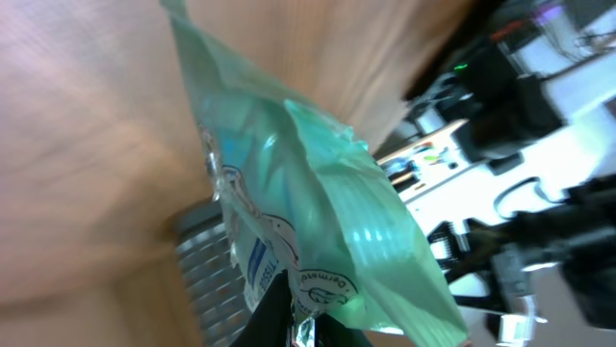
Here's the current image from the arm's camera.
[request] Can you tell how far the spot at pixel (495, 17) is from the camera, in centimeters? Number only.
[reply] 33.1
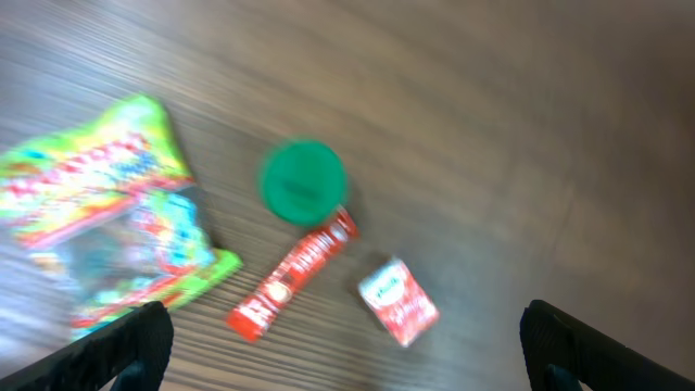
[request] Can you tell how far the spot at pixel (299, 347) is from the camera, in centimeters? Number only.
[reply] 35.5
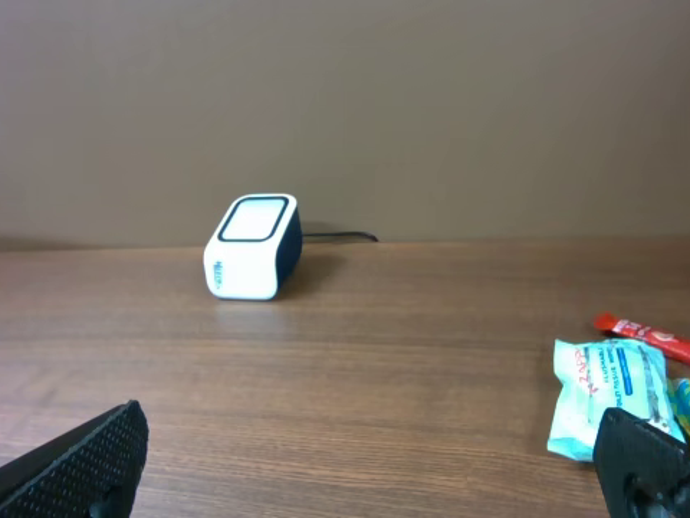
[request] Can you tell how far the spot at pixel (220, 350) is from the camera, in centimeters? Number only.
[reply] 45.7
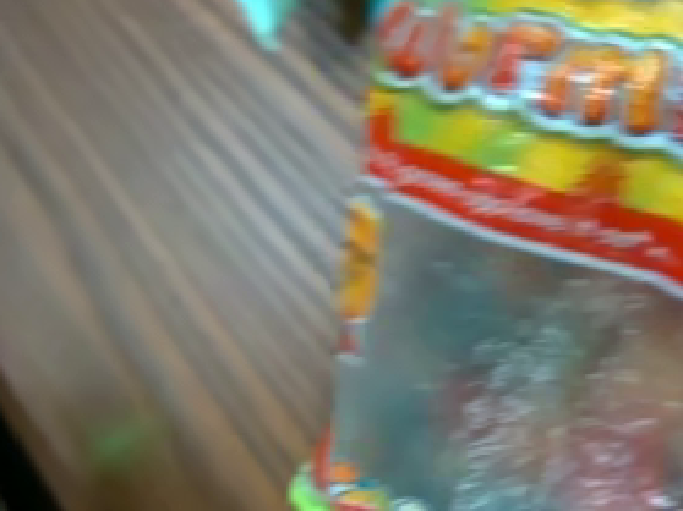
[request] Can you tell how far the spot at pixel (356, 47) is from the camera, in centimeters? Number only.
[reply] 17.0
